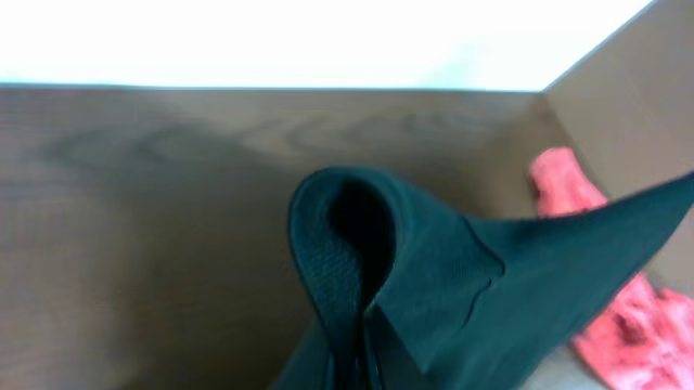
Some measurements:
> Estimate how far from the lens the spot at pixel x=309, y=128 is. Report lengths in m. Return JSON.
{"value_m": 0.569}
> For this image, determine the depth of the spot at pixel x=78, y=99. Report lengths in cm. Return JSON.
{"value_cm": 43.4}
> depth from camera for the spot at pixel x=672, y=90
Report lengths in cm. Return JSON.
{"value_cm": 73.2}
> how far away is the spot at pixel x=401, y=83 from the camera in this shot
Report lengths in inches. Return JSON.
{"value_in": 27.5}
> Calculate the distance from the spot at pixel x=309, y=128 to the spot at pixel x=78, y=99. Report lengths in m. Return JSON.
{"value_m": 0.305}
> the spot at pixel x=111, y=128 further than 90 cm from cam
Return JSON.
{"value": false}
